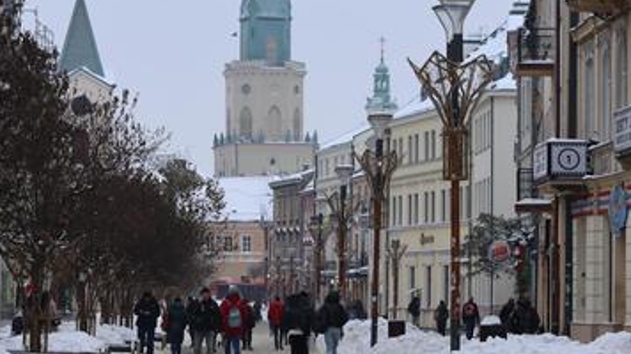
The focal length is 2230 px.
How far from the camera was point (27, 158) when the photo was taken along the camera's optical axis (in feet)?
89.0

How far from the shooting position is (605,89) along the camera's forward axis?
44384 mm

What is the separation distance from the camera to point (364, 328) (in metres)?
62.5

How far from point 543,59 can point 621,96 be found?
10.1m

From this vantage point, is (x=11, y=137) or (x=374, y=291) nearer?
(x=11, y=137)

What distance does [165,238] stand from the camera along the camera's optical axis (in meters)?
73.1

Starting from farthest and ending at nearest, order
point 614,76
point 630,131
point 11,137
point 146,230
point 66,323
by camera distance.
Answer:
point 66,323
point 146,230
point 614,76
point 630,131
point 11,137

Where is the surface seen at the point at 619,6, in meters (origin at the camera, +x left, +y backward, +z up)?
(-5.64, -41.54, 3.18)

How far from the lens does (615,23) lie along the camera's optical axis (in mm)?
42822

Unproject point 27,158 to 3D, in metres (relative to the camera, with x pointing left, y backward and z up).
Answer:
(3.50, -27.13, 0.23)

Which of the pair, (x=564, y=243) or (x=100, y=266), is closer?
(x=564, y=243)

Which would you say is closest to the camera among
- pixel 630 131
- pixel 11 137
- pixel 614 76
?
pixel 11 137

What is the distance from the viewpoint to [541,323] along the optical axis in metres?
54.9

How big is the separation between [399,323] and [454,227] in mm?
18477

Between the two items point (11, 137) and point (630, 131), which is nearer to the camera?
point (11, 137)

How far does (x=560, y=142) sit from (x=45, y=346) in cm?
1229

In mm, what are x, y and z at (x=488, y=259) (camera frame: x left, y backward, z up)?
(-5832, -75450, -2782)

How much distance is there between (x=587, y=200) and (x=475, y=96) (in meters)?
10.3

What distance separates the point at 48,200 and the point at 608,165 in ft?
36.8

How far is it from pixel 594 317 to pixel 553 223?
6051 mm

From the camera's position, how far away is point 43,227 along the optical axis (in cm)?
4016

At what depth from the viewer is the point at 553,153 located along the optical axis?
4544 centimetres

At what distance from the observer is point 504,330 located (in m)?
46.6
